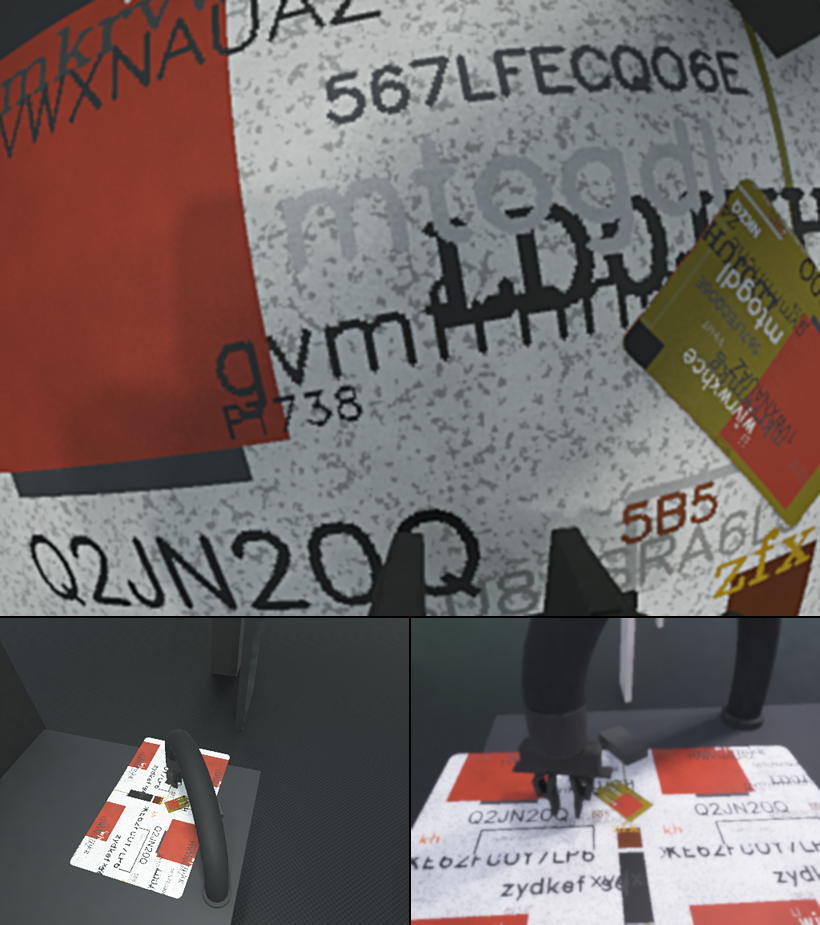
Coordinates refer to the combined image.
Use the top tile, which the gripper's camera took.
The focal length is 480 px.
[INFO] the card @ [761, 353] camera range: 0.09 m
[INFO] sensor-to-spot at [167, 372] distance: 0.10 m
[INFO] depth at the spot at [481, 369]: 0.10 m
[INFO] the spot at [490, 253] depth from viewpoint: 0.10 m
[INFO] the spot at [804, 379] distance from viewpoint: 0.09 m
